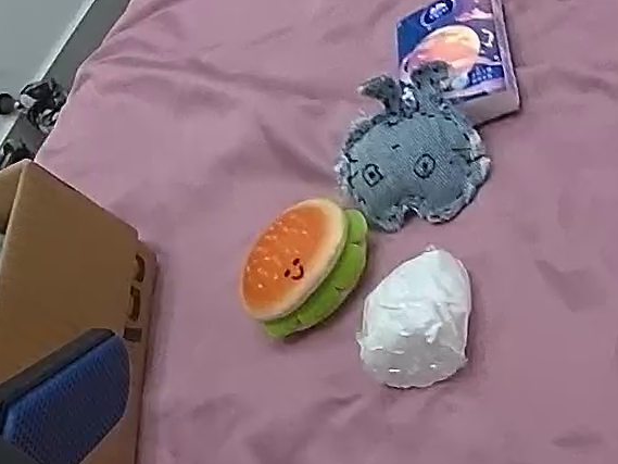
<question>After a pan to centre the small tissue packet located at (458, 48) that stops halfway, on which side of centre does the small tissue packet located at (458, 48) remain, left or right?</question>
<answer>right</answer>
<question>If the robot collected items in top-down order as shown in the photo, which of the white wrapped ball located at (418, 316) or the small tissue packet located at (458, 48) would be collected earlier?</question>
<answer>the small tissue packet</answer>
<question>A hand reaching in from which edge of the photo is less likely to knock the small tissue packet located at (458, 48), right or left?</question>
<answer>left</answer>
